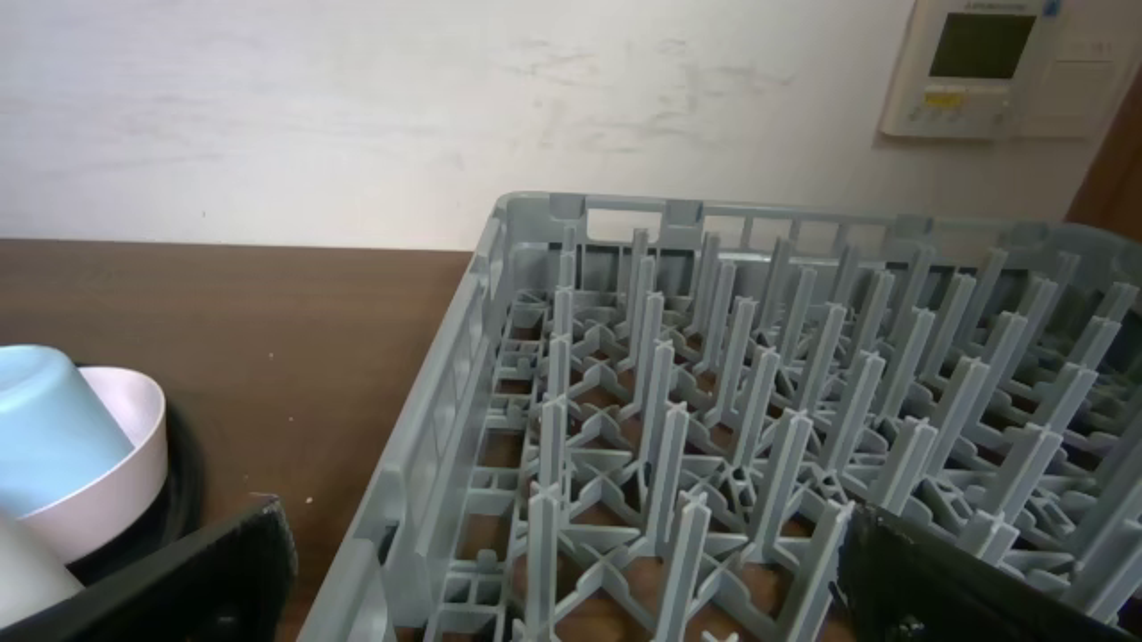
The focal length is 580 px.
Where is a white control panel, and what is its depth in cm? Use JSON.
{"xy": [982, 65], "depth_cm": 54.2}
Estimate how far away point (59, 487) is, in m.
0.26
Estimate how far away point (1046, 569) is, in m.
0.28
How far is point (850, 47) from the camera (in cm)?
53.5
